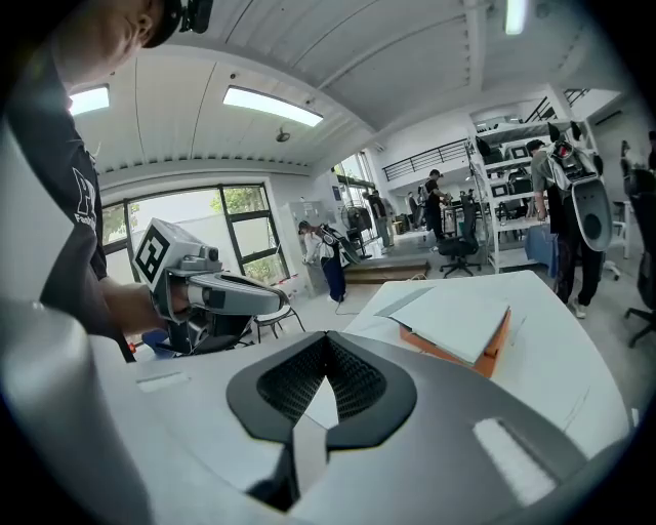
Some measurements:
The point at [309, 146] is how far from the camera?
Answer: It's 266.0 cm away.
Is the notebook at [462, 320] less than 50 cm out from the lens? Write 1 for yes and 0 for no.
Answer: 1
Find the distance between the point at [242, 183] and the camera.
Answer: 272.0 cm.
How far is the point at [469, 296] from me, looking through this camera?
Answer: Somewhere near 32.1 cm.
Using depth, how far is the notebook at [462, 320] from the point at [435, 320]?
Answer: That's roughly 6.1 cm.
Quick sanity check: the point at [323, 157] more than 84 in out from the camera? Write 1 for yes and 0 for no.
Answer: 1
